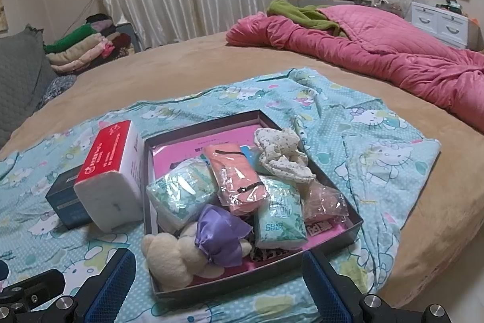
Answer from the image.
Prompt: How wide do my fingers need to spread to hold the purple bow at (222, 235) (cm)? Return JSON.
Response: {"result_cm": 4.2}

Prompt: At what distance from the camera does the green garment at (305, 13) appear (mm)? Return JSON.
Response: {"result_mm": 919}

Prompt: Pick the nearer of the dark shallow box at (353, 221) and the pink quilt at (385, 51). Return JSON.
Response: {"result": "dark shallow box"}

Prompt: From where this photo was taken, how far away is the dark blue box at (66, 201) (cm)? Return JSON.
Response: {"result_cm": 32.2}

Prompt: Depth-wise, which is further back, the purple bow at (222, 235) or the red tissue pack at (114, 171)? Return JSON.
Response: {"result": "red tissue pack"}

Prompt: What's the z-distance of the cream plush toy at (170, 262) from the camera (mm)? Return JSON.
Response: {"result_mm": 213}

